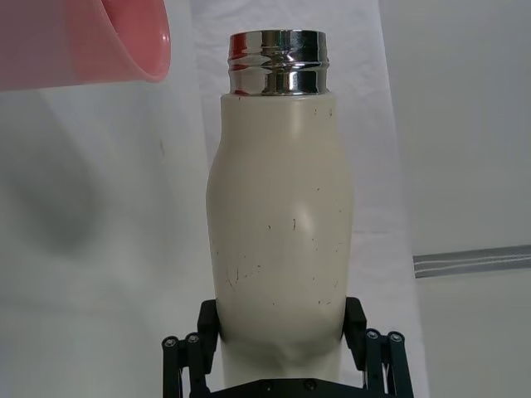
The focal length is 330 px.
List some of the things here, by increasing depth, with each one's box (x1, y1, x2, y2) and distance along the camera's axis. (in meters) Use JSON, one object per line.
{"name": "pink plastic cup", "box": [0, 0, 171, 90], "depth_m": 0.114}
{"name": "white cloth", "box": [192, 0, 429, 397], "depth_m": 0.537}

